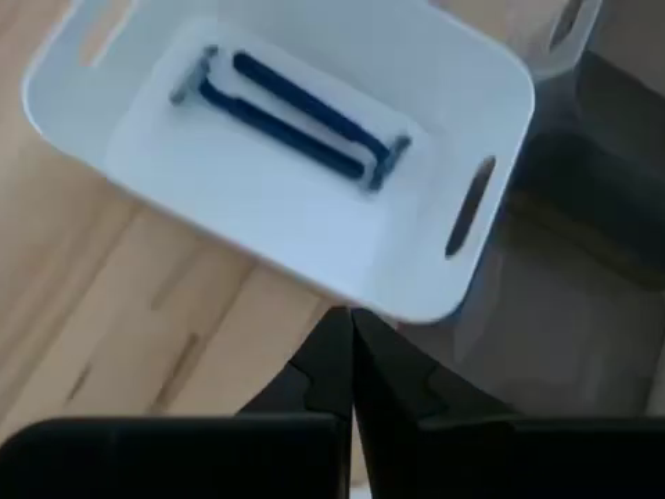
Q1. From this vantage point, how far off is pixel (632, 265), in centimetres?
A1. About 30.6 cm from the camera.

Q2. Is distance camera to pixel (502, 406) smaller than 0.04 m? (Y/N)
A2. N

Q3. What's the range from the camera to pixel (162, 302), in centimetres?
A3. Maybe 23.8 cm.

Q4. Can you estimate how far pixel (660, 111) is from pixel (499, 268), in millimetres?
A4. I get 183 mm.

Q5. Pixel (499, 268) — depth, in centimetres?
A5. It's about 28.7 cm away.

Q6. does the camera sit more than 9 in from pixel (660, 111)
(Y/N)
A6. Y

